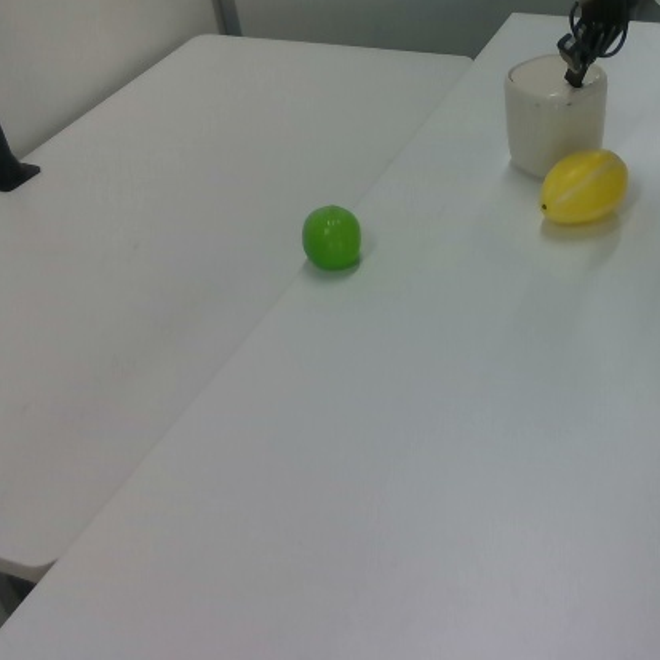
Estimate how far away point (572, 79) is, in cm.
132.3
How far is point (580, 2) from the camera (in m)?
1.22
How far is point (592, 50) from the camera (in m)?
1.27
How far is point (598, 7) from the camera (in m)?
1.20
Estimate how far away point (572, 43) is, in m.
1.24
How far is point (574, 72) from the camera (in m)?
1.31
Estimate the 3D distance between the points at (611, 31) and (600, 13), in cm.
6.2
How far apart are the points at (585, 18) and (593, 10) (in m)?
0.02
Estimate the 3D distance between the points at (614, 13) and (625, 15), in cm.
1.6
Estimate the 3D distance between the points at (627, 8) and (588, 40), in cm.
6.9
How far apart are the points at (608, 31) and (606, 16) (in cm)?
6.0
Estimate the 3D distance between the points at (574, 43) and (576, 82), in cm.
9.9
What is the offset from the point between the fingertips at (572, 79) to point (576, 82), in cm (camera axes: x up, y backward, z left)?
-0.6, 1.0, -0.3
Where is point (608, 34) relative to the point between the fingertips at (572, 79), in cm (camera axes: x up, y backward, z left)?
4.3, 7.3, -3.7
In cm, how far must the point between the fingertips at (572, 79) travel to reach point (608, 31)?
9.6
